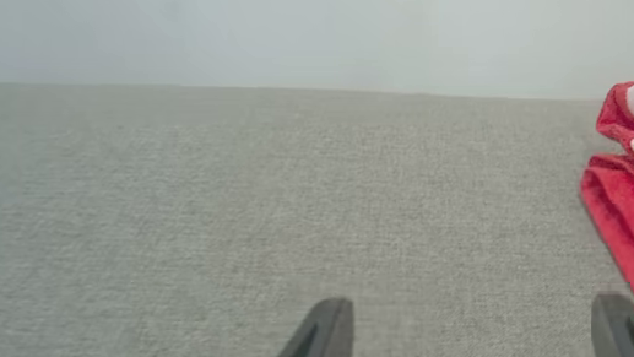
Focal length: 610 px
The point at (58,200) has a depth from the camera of 10.5 in.
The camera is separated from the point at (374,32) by 20.5 in.
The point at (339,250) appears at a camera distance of 8.9 in.
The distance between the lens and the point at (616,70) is 19.4 in.
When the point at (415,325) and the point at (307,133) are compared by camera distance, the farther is the point at (307,133).
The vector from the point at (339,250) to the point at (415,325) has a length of 1.8 in.
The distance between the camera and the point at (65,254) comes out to 9.2 in.
